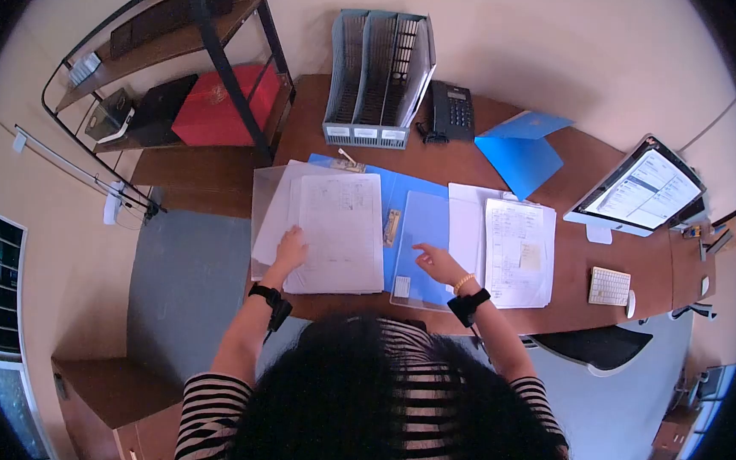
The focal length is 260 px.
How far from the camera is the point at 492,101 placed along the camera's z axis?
0.71 meters

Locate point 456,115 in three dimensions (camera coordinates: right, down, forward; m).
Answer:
(0.270, -0.348, 0.708)

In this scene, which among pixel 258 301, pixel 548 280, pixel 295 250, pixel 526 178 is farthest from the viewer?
pixel 526 178

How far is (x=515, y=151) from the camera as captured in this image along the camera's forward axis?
0.70m

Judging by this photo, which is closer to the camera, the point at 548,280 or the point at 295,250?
the point at 295,250

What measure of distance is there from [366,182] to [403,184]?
9.9cm

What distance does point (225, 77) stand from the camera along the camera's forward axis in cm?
42.5

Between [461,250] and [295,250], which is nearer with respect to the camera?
[295,250]

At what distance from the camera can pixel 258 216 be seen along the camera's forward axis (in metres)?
0.65

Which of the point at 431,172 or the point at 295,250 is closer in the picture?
the point at 295,250

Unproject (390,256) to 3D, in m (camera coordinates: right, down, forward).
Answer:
(0.054, 0.065, 0.633)

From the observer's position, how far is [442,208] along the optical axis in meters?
0.67

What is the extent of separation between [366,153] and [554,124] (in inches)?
26.41

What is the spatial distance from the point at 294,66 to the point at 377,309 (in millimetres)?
792

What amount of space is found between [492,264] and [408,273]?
0.752 feet

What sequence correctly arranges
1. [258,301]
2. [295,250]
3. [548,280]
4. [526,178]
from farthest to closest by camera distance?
1. [526,178]
2. [548,280]
3. [295,250]
4. [258,301]

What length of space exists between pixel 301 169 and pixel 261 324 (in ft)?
1.42

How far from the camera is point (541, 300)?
0.59m

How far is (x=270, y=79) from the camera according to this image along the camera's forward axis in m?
0.64

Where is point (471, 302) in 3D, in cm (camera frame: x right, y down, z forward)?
(20.3, 14.1, 46.9)

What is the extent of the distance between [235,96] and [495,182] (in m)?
0.72

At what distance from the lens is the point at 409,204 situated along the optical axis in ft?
2.21

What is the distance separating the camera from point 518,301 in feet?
1.96
